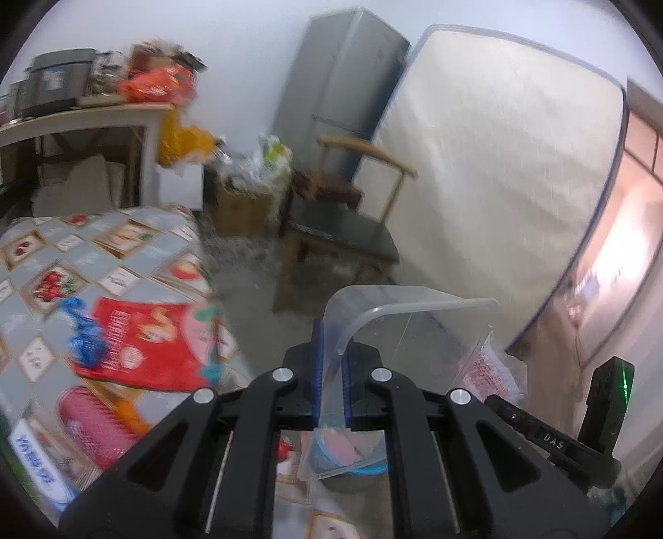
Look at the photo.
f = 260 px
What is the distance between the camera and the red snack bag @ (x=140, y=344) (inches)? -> 9.6
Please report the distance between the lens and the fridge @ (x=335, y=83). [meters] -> 1.319
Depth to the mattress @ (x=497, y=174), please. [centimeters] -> 105.0
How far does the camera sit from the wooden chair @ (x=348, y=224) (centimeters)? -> 99.7
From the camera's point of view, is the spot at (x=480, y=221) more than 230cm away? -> no
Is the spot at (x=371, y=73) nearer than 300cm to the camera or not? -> yes
